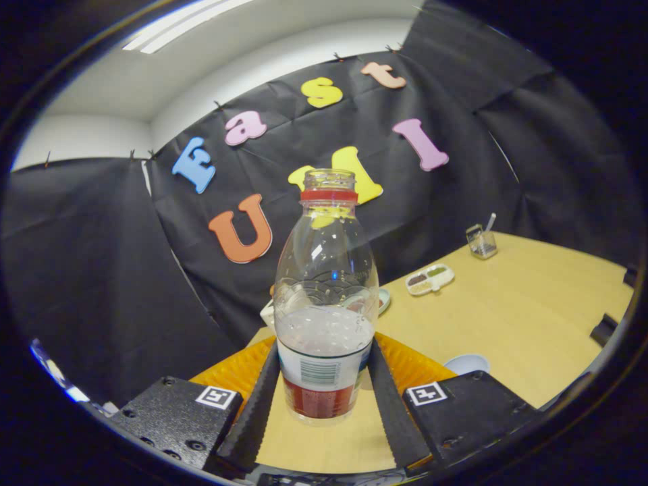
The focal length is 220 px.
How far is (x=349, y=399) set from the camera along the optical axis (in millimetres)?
109

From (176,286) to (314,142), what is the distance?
1.055 meters

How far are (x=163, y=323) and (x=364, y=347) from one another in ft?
3.403

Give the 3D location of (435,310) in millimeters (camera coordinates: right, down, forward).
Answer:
(299, 206, 499)

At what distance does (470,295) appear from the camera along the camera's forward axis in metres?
0.474

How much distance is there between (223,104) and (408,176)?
1.203 metres

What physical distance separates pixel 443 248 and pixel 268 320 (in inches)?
31.67

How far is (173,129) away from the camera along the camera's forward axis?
1114 mm

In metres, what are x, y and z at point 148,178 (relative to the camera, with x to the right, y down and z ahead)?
(-1.107, -0.474, 0.966)

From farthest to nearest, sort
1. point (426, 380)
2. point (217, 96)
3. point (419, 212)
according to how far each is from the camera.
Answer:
1. point (217, 96)
2. point (419, 212)
3. point (426, 380)

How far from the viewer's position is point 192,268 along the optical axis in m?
0.941

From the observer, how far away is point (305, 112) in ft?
2.989

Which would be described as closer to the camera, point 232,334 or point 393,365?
point 393,365

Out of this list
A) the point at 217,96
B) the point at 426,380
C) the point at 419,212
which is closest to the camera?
the point at 426,380

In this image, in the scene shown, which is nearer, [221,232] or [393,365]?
[393,365]

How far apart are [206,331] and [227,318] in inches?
5.65

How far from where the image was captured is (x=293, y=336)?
0.101m

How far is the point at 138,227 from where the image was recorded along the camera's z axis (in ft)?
2.658

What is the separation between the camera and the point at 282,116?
0.924 meters

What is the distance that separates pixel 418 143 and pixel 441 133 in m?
0.172

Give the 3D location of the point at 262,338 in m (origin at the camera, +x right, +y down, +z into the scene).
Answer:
(-0.253, 0.456, 0.798)

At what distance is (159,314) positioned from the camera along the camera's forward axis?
0.725 m
